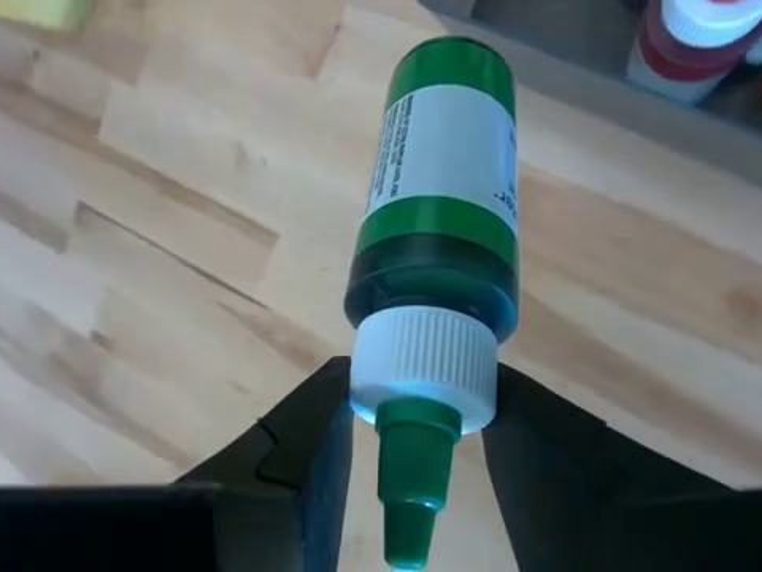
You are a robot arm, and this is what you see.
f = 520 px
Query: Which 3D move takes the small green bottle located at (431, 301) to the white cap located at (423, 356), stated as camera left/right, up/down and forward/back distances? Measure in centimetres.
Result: left by 0.2; down by 0.9; back by 0.7
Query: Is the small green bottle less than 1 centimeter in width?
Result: no
